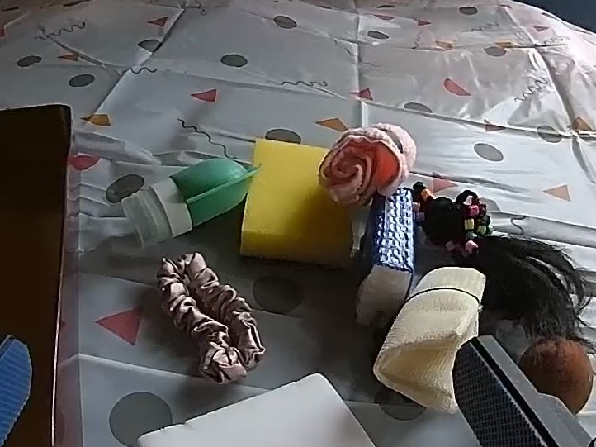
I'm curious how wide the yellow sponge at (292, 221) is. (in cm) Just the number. 6.3
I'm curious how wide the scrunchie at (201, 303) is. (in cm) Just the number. 3.6
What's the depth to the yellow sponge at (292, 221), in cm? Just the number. 31.1
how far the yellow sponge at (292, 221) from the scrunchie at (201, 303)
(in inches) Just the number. 3.0
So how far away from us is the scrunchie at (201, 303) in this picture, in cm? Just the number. 27.9
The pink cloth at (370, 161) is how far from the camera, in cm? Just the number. 29.4
